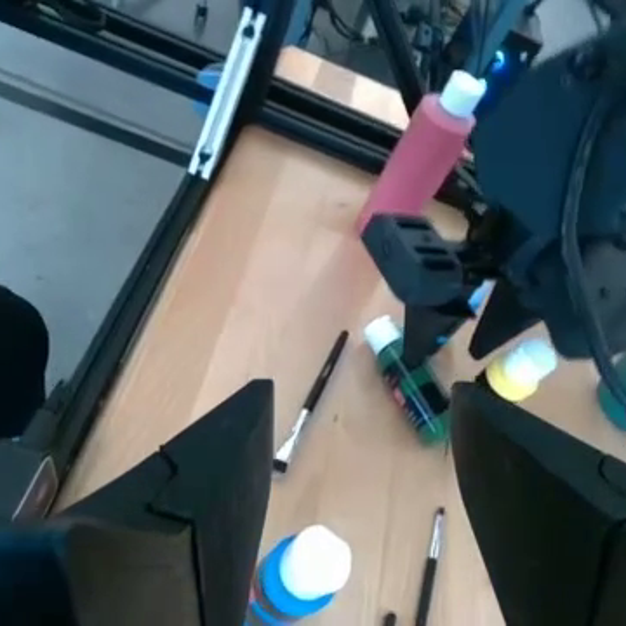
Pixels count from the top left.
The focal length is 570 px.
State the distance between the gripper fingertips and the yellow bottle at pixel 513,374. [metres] Approximately 0.287 m.
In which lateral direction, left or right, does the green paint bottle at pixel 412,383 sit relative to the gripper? Right.
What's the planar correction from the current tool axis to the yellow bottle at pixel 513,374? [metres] 0.118 m right; 0.115 m down.
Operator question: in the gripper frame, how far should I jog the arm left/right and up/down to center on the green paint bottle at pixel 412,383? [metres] 0.059 m right; 0.137 m down.
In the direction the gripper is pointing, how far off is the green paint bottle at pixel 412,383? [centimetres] Approximately 26.6 cm.
